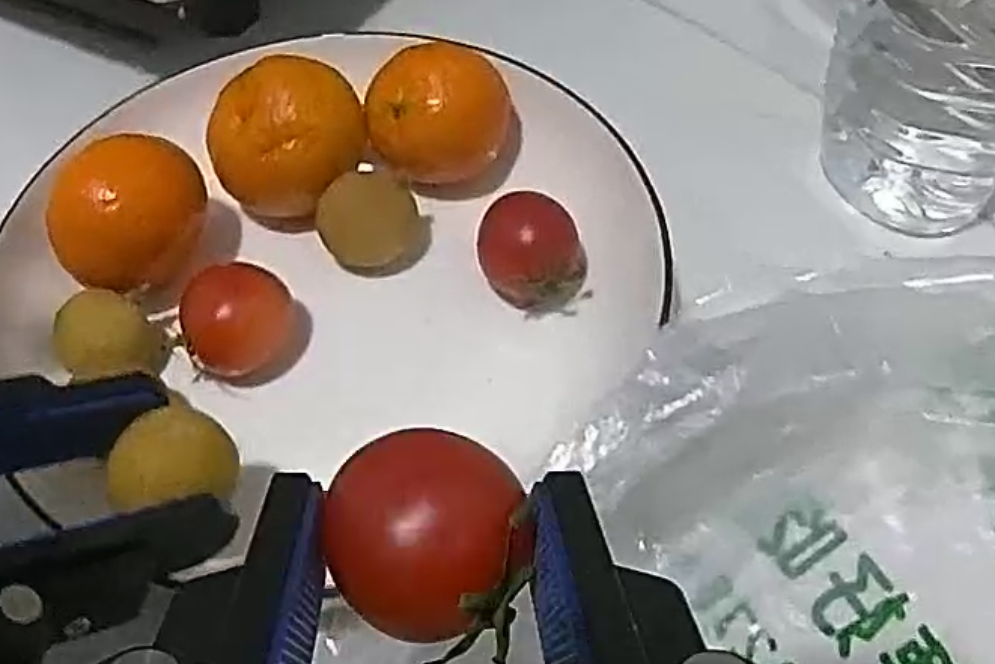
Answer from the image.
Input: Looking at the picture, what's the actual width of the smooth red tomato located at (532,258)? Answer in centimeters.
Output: roughly 2.5 centimeters
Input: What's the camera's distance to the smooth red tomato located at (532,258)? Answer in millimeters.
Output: roughly 224 millimeters
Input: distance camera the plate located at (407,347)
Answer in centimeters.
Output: roughly 23.3 centimeters
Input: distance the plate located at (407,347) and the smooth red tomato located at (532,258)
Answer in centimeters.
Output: roughly 3.9 centimeters
